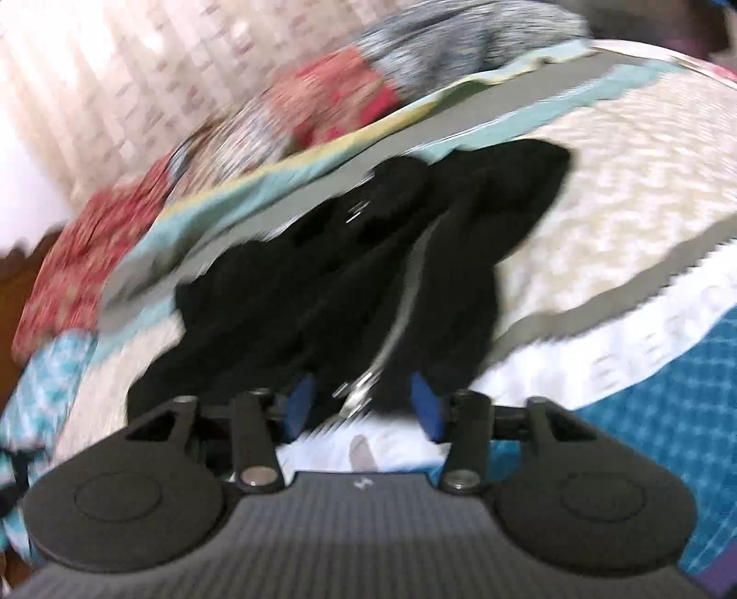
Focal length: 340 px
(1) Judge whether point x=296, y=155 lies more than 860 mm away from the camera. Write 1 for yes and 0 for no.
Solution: 0
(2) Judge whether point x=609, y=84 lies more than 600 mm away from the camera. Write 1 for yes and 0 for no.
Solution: 0
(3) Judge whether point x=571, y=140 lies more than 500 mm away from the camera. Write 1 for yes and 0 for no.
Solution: 0
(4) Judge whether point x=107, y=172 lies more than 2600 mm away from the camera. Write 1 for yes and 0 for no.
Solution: 0
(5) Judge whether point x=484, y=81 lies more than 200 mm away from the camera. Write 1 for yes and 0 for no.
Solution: 1
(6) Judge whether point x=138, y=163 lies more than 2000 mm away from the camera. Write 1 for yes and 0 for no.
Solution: 0
